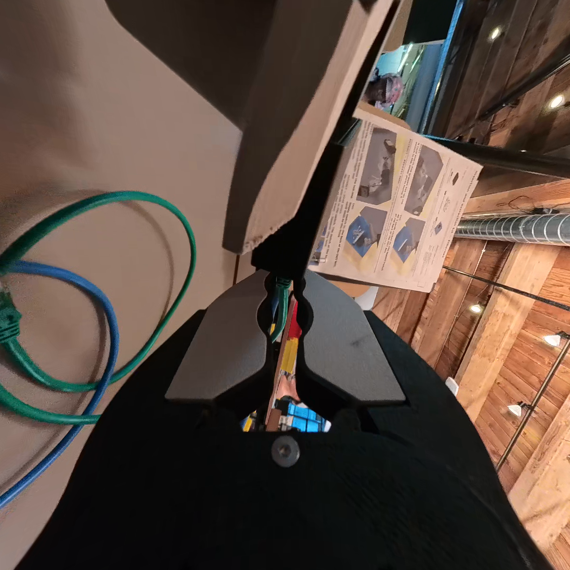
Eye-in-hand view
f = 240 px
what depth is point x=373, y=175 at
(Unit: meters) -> About 0.444 m.
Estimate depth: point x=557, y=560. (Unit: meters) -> About 2.079 m.
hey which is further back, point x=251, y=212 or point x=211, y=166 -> Point x=211, y=166.
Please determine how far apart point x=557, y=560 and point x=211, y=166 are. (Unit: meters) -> About 3.964 m.
